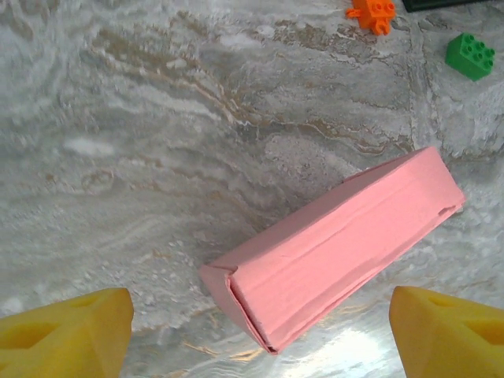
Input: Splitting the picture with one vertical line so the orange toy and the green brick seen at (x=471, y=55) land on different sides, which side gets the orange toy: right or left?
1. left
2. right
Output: 1
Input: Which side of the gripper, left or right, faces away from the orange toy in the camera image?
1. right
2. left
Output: 2
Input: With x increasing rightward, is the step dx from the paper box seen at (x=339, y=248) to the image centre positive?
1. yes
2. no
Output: 2
